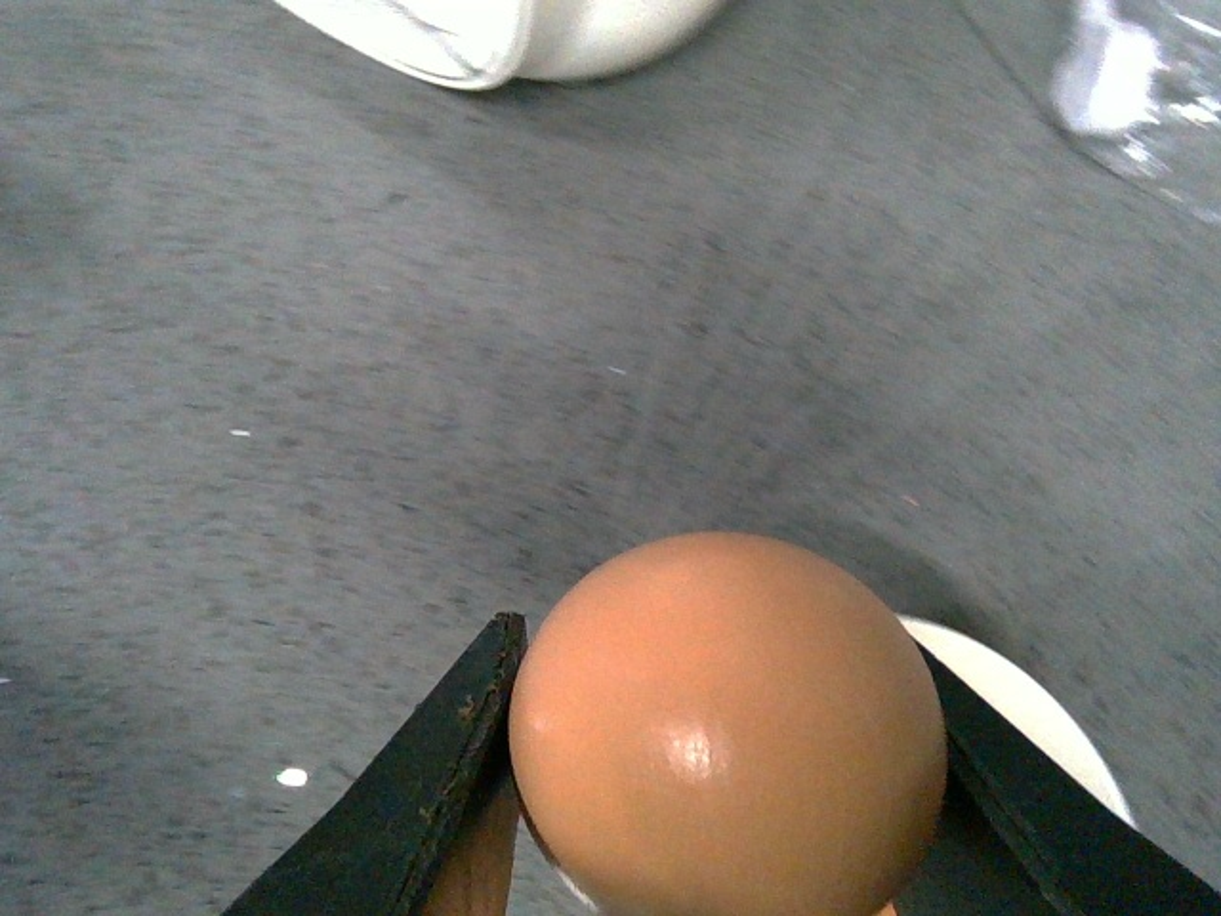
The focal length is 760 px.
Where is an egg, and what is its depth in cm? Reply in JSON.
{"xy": [727, 729], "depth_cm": 6.6}
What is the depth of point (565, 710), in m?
0.072
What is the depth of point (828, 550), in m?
0.225
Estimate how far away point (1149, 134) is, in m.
0.278
